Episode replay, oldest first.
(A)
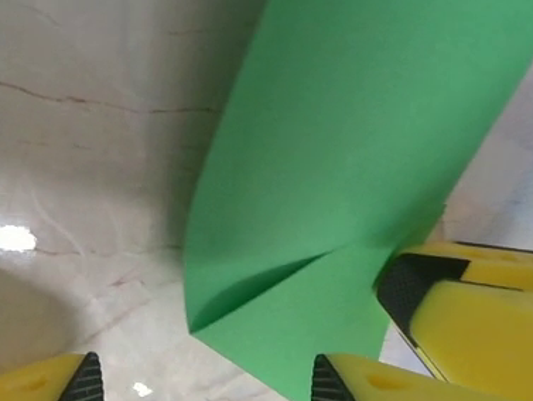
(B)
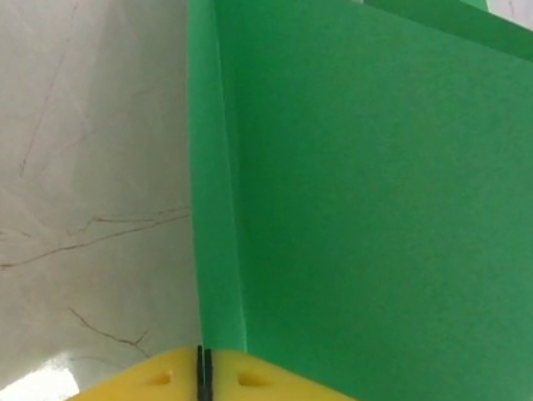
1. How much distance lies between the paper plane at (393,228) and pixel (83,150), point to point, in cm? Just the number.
6
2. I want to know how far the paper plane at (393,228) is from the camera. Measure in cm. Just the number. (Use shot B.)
10
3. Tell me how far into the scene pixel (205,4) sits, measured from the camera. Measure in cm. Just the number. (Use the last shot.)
10
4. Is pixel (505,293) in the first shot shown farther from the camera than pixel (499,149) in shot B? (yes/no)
Yes.
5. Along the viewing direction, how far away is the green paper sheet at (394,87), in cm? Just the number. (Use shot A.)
11
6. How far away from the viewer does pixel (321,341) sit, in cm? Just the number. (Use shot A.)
15
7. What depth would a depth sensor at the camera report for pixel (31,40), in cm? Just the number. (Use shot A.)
6
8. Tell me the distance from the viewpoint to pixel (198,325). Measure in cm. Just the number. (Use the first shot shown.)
11
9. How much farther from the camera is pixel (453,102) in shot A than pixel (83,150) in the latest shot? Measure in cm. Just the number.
4
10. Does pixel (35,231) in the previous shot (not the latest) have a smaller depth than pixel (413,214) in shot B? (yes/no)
Yes.
